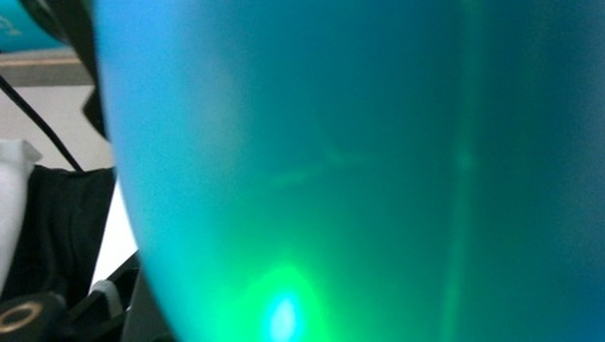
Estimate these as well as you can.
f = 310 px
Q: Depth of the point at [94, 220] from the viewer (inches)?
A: Roughly 14in.
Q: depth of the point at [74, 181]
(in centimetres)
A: Roughly 37cm.
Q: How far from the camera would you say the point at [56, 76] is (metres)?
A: Roughly 1.16m.
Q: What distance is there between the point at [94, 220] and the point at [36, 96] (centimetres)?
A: Roughly 108cm.
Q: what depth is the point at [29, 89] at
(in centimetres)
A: Roughly 111cm.
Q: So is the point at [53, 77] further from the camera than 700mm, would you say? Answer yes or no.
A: Yes.
